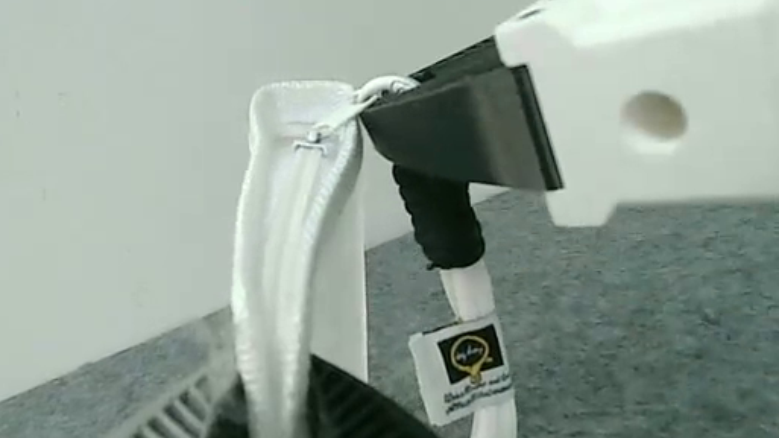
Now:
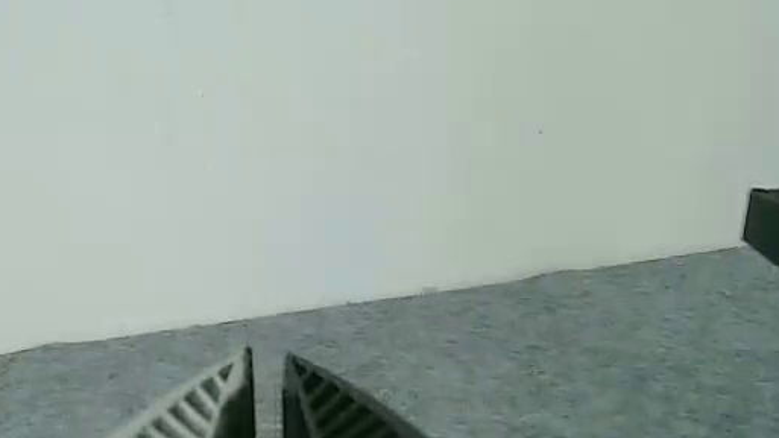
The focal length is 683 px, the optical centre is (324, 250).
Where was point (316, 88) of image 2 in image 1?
[147, 79]
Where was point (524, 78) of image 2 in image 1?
[364, 21]
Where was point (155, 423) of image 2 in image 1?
on the gripper
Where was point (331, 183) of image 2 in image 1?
[193, 177]
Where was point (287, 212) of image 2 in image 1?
[154, 219]
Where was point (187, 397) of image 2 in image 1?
on the gripper
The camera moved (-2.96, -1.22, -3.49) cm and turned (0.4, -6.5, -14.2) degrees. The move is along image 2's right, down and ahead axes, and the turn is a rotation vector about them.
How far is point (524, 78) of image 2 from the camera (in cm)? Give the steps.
Match in image 1: (364, 21)
Lens distortion: small
Without the rotation = (364, 21) rotated by (-0.4, 6.5, 14.2) degrees = (497, 49)
Shift in y = 49 - 78 = -29 px
Pixels from centre = 49 - 250 = -201 px
Depth = (focal length * move down - pixels from centre * move ahead) / shift = (683 * (-1.22) - (-201) * (-3.49)) / (-29) = (-833.26 - 701.49) / (-29) = -1534.75 / (-29) = 52.9 cm
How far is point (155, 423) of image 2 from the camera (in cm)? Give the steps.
Match in image 1: it moves with the camera, so can't triangulate
Depth ≈ 10.4 cm
